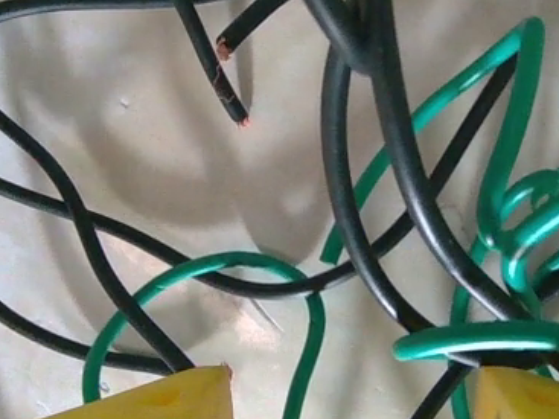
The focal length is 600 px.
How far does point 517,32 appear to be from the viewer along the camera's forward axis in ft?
0.325

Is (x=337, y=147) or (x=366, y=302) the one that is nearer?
(x=337, y=147)

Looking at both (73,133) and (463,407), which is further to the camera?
(73,133)

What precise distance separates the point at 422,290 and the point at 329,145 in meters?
0.050

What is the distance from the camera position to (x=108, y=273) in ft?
0.412

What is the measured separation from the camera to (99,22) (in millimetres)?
130

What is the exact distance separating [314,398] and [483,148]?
6.0cm

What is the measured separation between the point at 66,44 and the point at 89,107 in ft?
0.048

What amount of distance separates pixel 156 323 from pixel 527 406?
0.270 ft

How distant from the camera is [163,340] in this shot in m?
0.122

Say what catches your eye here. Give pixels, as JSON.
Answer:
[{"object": "green strand", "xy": [294, 404]}]

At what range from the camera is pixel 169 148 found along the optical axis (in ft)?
0.419

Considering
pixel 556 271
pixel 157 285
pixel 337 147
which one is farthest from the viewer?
pixel 157 285

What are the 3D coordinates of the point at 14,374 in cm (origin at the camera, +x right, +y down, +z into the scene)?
(-6.0, 3.8, 14.7)

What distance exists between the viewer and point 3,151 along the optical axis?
0.466 feet

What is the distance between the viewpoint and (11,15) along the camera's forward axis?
0.432 ft

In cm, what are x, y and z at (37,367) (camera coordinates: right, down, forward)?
(-5.4, 3.6, 14.5)

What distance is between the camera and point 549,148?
0.102 m
